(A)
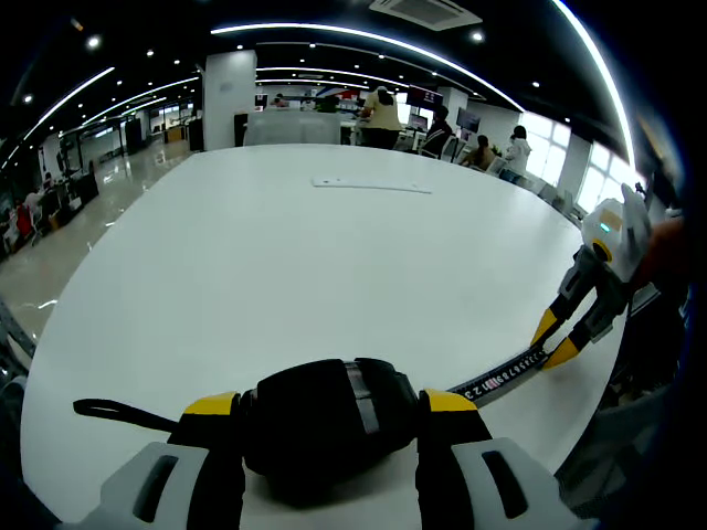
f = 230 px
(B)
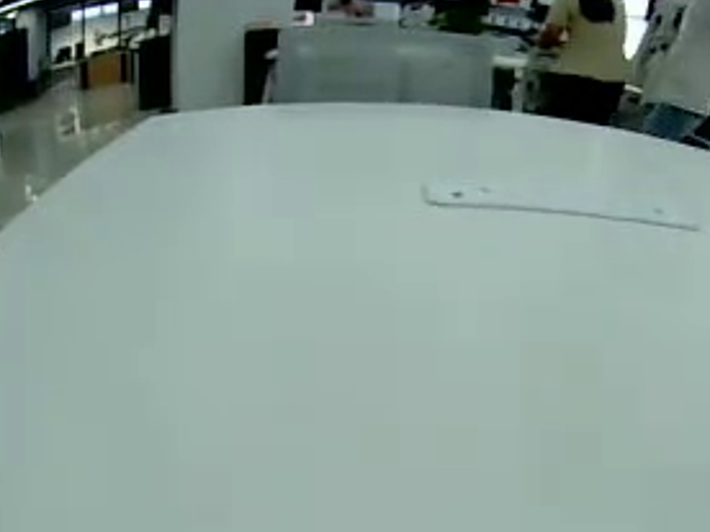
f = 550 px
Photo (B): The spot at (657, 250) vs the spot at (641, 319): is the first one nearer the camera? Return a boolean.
False
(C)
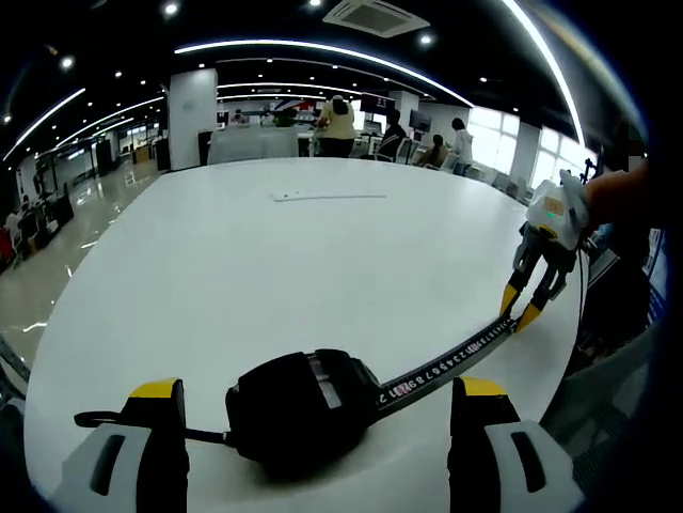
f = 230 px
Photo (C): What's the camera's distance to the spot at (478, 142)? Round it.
About 458 centimetres.
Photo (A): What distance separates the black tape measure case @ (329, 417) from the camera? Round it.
About 7 centimetres.
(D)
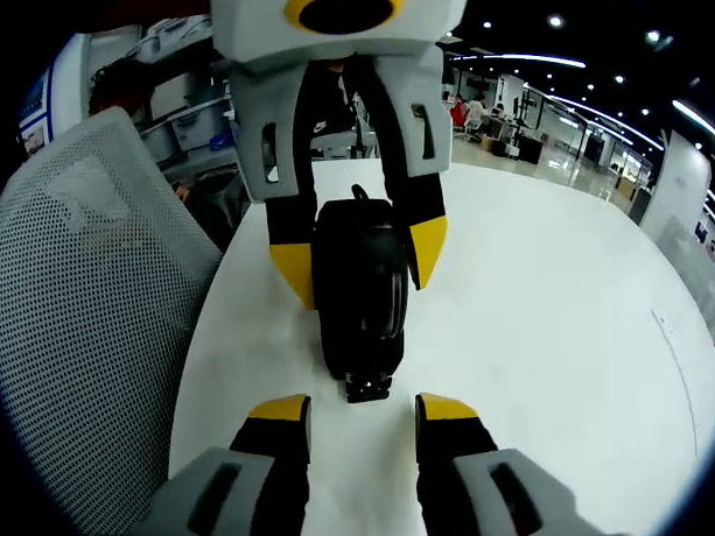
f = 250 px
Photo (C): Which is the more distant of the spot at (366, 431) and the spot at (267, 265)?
The spot at (267, 265).
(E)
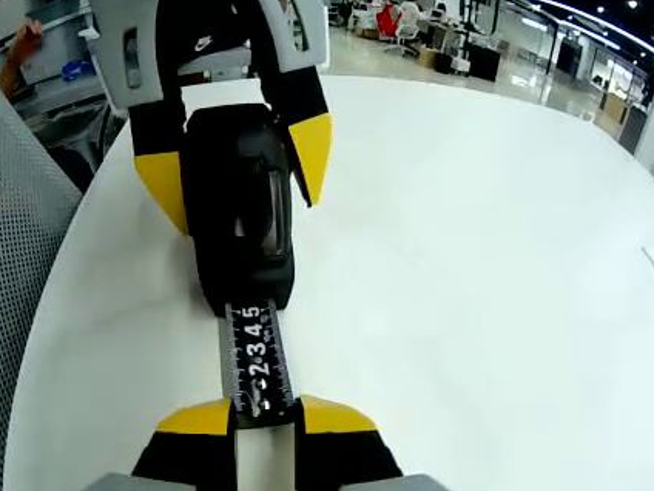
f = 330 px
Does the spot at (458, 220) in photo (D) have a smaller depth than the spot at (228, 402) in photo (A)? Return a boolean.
False
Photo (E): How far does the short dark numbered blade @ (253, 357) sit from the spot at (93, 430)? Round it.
About 8 centimetres.
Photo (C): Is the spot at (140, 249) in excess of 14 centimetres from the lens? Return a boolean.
True
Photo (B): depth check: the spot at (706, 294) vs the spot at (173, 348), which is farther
The spot at (706, 294).
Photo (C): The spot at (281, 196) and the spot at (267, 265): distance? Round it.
About 27 centimetres.
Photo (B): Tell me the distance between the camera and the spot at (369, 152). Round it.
About 64 centimetres.
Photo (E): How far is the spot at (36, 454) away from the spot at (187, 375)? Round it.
About 9 centimetres.
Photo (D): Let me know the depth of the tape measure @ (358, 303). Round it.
About 11 centimetres.
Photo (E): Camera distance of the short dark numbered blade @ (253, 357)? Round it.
About 13 centimetres.
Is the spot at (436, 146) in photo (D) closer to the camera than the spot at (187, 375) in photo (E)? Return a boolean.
True
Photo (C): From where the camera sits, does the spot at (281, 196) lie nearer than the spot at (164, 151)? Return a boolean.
True
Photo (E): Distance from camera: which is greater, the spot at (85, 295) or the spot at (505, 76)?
The spot at (505, 76).
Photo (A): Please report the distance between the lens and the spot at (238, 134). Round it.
About 354 centimetres.
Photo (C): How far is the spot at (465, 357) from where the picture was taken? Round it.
About 19 centimetres.
